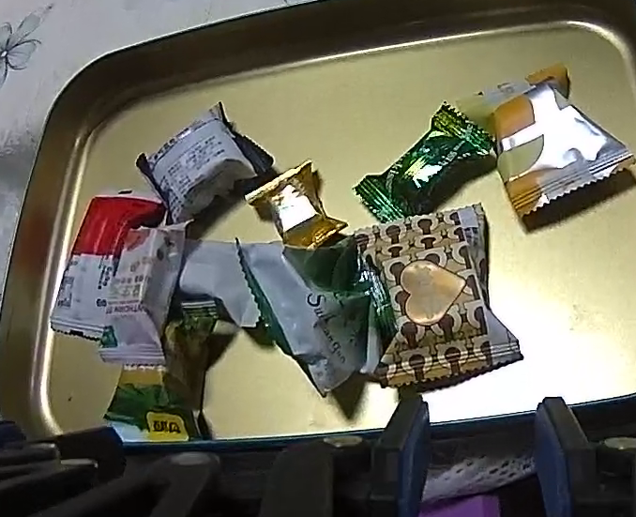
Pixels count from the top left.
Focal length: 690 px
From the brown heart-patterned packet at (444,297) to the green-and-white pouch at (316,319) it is 5 cm.
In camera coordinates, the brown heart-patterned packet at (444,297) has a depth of 25 cm.
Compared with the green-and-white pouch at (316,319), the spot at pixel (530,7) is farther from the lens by 7 cm.
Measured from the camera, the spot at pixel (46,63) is 46 cm away.
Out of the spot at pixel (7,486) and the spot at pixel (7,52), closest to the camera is the spot at pixel (7,486).
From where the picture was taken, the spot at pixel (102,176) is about 37 cm away.
